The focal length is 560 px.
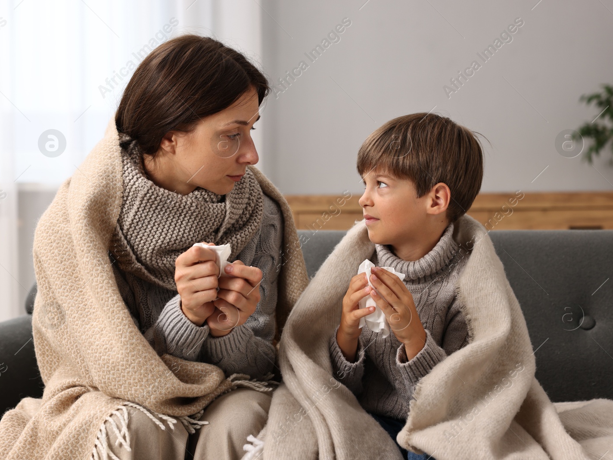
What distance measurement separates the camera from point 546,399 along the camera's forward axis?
98cm

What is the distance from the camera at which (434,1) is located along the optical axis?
2924mm

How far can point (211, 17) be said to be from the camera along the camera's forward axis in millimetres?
2789

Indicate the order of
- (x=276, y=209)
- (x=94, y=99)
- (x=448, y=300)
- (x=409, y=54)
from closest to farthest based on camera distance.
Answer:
(x=448, y=300), (x=276, y=209), (x=94, y=99), (x=409, y=54)

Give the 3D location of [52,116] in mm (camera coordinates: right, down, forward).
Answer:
(-1011, -453, 2235)

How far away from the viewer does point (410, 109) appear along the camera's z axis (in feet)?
9.84

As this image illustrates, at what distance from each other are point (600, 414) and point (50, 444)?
98 cm

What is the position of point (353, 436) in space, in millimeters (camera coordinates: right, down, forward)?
(79, 342, 925)

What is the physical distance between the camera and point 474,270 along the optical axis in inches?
40.6

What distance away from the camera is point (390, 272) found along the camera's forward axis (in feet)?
3.10

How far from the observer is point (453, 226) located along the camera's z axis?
1.13 m

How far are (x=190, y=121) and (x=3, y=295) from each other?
1.56 m

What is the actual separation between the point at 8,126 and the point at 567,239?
194 cm

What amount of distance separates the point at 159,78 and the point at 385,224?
0.49 meters

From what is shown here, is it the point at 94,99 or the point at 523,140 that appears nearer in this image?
the point at 94,99

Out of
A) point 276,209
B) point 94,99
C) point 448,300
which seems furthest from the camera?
point 94,99

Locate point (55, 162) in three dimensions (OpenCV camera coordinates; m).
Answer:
(-1.01, -0.27, 2.27)

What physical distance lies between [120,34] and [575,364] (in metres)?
2.14

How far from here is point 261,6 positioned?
295 cm

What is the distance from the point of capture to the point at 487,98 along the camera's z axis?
2.96 m

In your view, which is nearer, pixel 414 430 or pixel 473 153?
pixel 414 430

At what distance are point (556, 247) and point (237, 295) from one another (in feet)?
2.76

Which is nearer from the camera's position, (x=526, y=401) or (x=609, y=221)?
(x=526, y=401)
